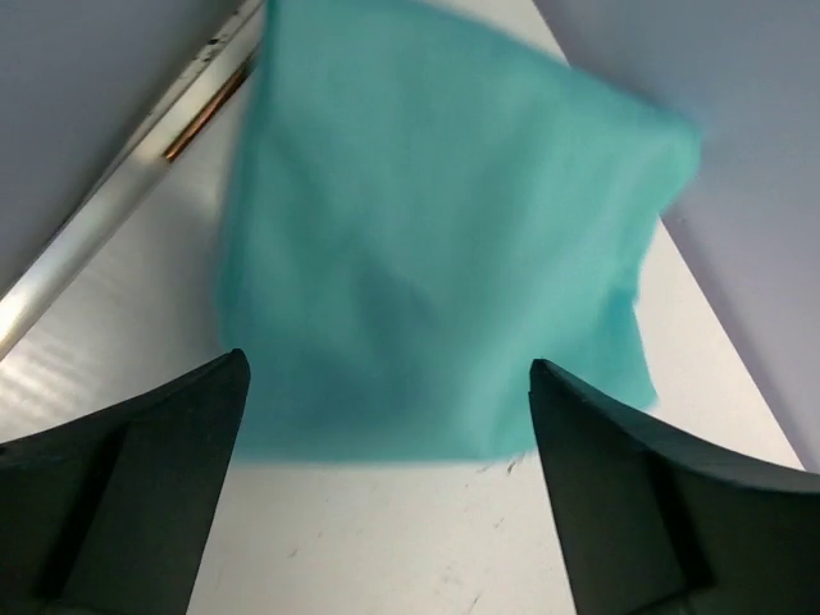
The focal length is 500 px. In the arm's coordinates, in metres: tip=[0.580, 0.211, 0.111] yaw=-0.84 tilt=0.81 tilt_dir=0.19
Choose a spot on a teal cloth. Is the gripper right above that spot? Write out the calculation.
Teal cloth: at (449, 197)
Where the gripper would land: (304, 314)
Gap right in the image ≈ 0.073 m
Gap up in the image ≈ 0.051 m
Image right, in the arm's axes = (cos(yaw), sin(yaw)) = (cos(-0.84), sin(-0.84)) = (0.667, -0.745)
Image up, in the arm's axes = (-sin(yaw), cos(yaw)) = (0.745, 0.667)
Move = gap right × image right + gap up × image up = 0.073 × (0.667, -0.745) + 0.051 × (0.745, 0.667) = (0.087, -0.020) m
Target = tip + move = (0.580, 0.211) + (0.087, -0.020) = (0.667, 0.191) m
Length of the move = √(0.087² + (-0.020)²) = 0.089 m
Lined up (within 0.02 m)? 0.089 ≥ 0.02, so no
